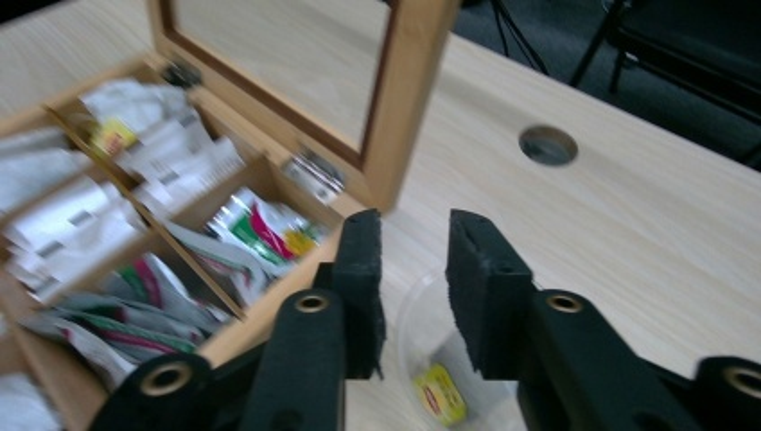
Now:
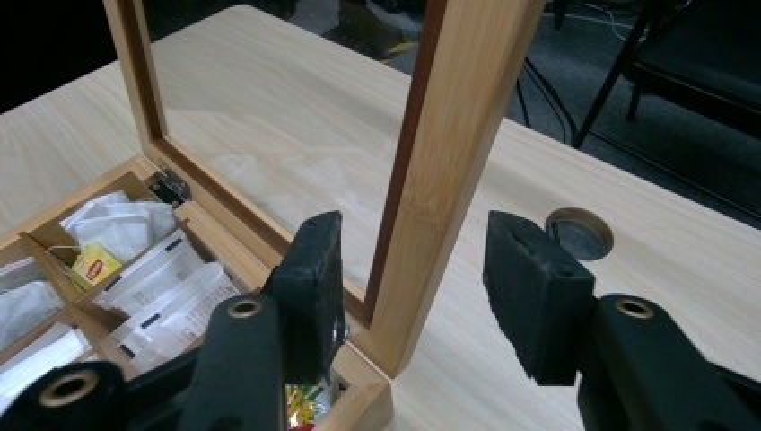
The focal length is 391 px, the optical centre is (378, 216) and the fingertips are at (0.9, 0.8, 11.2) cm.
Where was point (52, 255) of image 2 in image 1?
[74, 126]
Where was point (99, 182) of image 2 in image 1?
[112, 68]
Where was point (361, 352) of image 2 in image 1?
[355, 199]
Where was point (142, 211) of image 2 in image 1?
[156, 94]
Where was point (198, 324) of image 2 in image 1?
[210, 187]
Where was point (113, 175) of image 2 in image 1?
[126, 63]
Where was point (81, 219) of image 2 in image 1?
[99, 98]
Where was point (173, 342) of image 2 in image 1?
[187, 199]
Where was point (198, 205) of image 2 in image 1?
[208, 91]
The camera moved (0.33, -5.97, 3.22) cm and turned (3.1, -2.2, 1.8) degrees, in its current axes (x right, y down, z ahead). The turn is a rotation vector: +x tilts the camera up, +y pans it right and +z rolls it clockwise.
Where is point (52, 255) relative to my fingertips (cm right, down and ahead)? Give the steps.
Same point in image 1: (74, 126)
Lens distortion: small
Without the rotation = (74, 126) rotated by (-3.1, 2.2, -1.8) degrees = (98, 159)
Disparity in y = 159 - 255 = -96 px
Pixels from centre = 159 - 216 = -57 px
Depth = (focal length × move down - pixels from centre × move ahead) / disparity = (391 × (-5.97) - (-57) × 3.22) / (-96) = (-2334.27 - (-183.54)) / (-96) = -2150.73 / (-96) = 22.4 cm
Right of the camera ≈ -18.9 cm
Down from the camera ≈ 2.3 cm
From the fingertips = (right, down, depth) - fingertips = (-18.9, 2.3, 22.4) - (0.9, 0.8, 11.2) = (-19.8, 1.5, 11.2) cm
Between the fingers? no
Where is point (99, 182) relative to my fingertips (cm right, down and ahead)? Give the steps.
Same point in image 1: (112, 68)
Lens distortion: small
Without the rotation = (112, 68) rotated by (-3.1, 2.2, -1.8) degrees = (134, 103)
Disparity in y = 103 - 182 = -79 px
Pixels from centre = 103 - 216 = -113 px
Depth = (focal length × move down - pixels from centre × move ahead) / disparity = (391 × (-5.97) - (-113) × 3.22) / (-79) = (-2334.27 - (-363.86)) / (-79) = -1970.41 / (-79) = 24.9 cm
Right of the camera ≈ -18.0 cm
Down from the camera ≈ -2.2 cm
From the fingertips = (right, down, depth) - fingertips = (-18.0, -2.2, 24.9) - (0.9, 0.8, 11.2) = (-18.9, -3.0, 13.7) cm
Between the fingers? no
